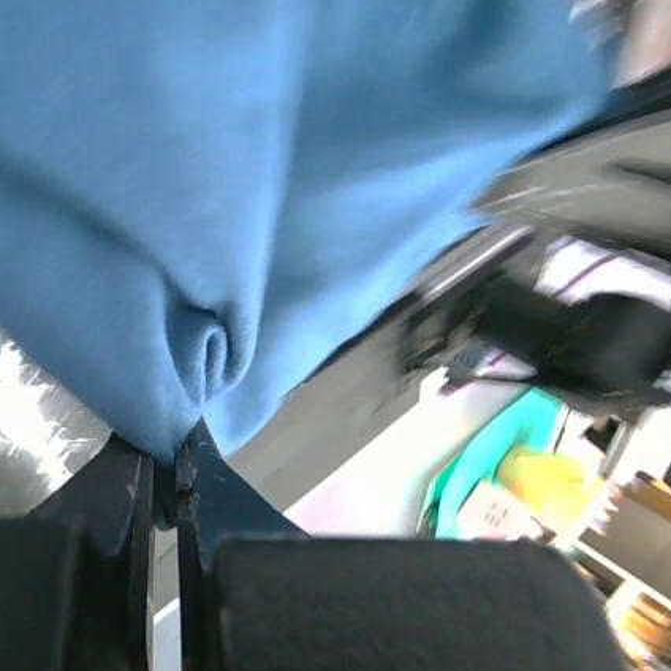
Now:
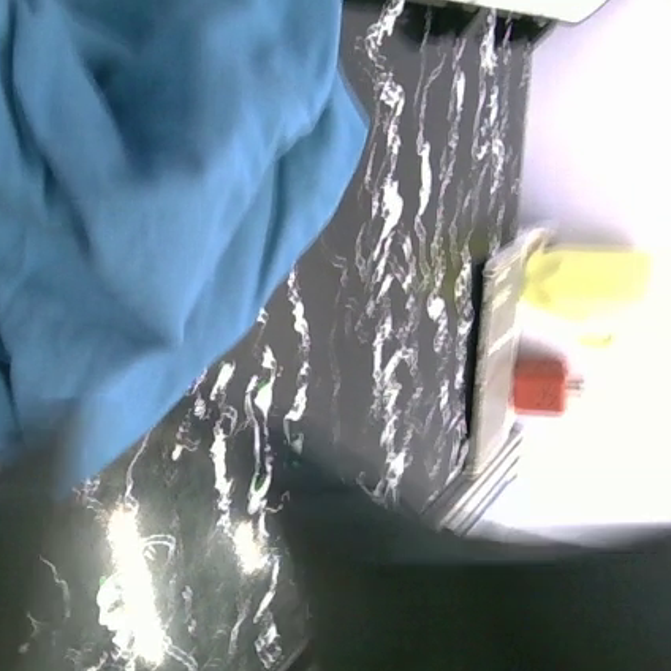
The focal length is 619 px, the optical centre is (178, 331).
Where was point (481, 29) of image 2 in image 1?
out of view
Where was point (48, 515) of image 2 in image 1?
on the gripper
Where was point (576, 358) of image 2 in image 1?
out of view
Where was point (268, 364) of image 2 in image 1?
out of view
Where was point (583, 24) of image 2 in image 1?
out of view
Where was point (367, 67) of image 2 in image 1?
out of view
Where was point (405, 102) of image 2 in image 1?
out of view
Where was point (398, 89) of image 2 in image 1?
out of view
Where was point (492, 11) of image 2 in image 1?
out of view
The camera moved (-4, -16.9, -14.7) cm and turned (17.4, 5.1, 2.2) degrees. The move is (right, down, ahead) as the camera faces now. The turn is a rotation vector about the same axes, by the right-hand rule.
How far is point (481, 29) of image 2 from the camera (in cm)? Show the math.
Same point in image 1: out of view, so can't triangulate
Estimated depth ≈ 51.6 cm
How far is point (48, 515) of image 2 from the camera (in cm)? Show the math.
Same point in image 1: it moves with the camera, so can't triangulate
Estimated depth ≈ 11.0 cm
